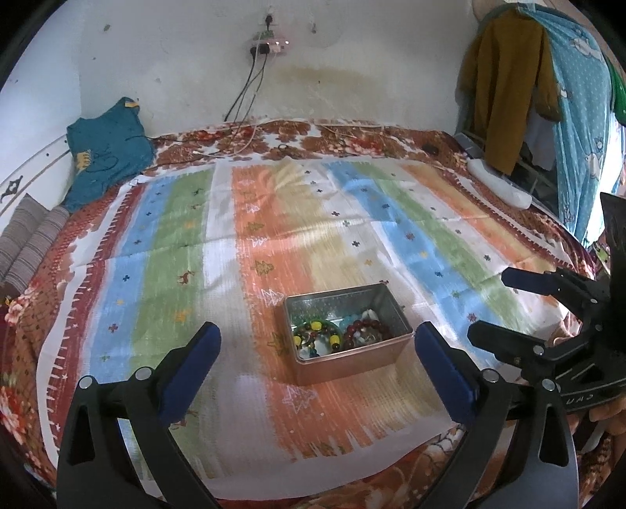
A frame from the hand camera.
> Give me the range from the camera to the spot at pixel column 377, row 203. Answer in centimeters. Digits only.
61.3
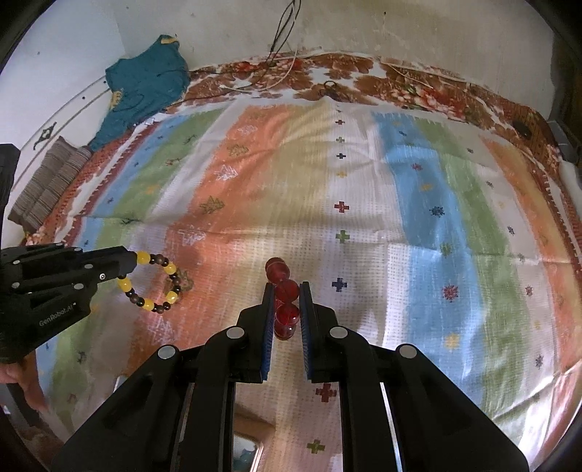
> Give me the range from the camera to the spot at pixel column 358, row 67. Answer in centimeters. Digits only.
56.7
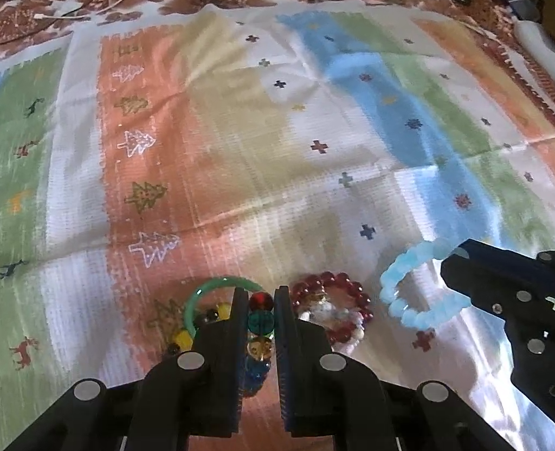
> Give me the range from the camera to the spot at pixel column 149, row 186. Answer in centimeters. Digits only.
30.7
